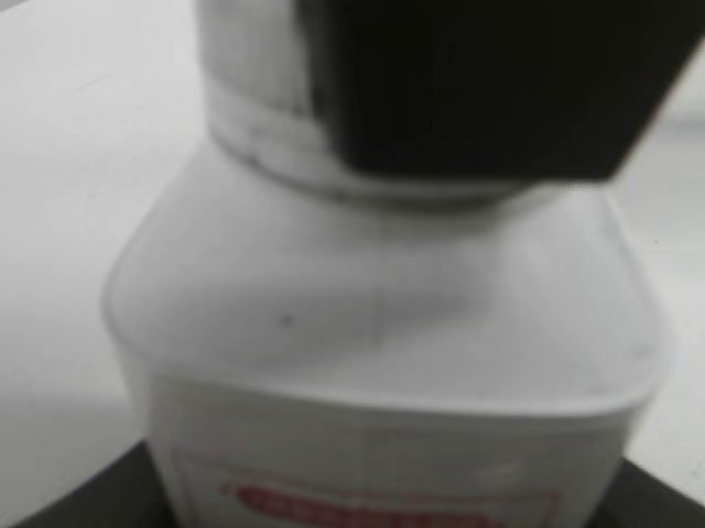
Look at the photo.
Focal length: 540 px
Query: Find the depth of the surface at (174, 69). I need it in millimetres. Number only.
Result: 335
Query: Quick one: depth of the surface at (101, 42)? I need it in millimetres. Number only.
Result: 373
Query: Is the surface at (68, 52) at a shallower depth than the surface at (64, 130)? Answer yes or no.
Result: no
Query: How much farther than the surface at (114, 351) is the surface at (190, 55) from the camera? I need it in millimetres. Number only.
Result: 200
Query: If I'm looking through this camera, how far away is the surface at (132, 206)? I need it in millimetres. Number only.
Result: 219
